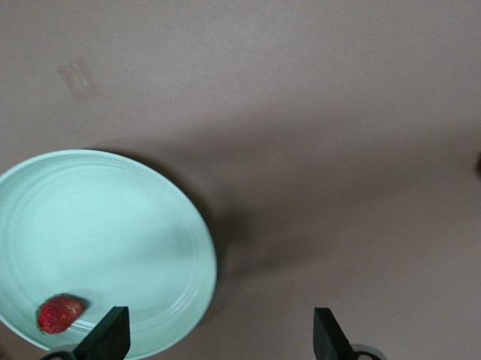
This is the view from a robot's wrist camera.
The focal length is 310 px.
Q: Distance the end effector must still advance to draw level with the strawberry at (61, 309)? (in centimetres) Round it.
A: About 10 cm
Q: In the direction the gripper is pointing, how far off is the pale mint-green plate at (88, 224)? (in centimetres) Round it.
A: About 11 cm
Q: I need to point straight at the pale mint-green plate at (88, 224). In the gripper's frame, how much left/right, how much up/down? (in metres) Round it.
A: Left 0.12 m / up 0.03 m
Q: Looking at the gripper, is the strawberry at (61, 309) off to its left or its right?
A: Left
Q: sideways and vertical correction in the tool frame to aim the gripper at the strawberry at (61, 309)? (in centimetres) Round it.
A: Left 15 cm / down 4 cm
